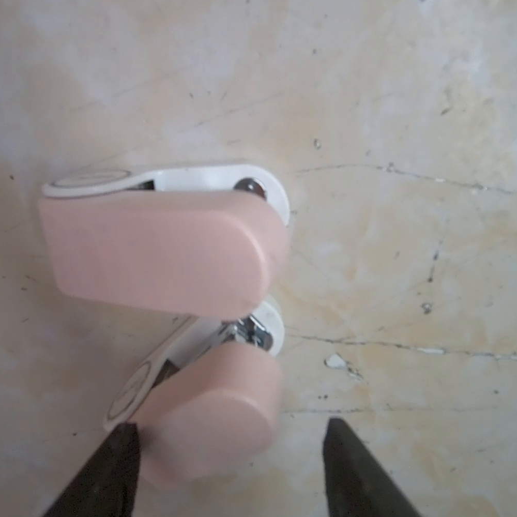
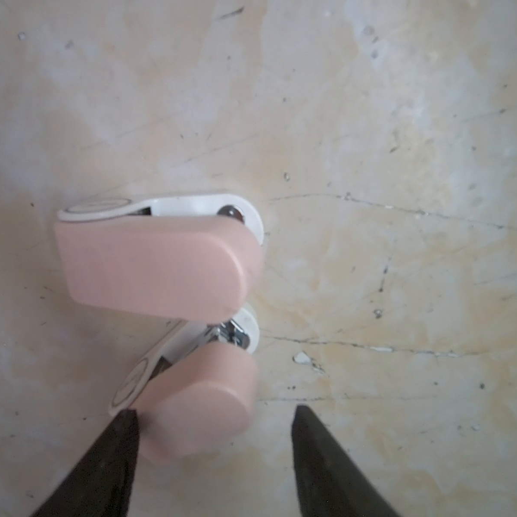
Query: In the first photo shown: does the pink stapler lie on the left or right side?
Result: left
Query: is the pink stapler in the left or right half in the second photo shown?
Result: left
